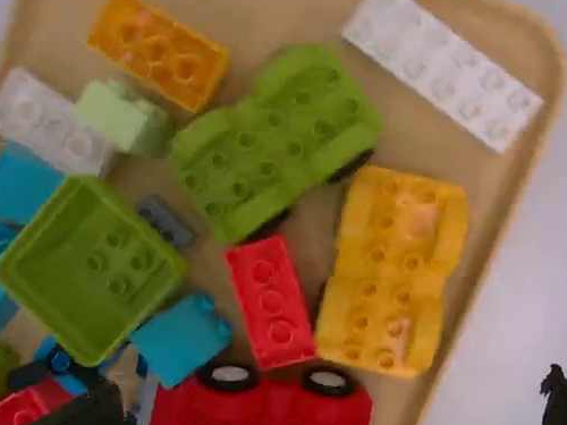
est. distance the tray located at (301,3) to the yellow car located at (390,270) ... 14 centimeters
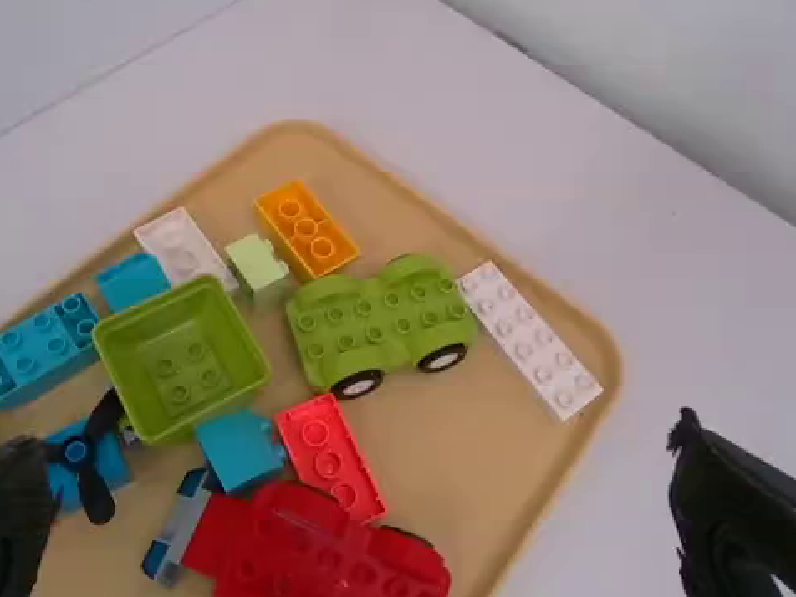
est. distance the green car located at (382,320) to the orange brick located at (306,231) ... 7 centimeters
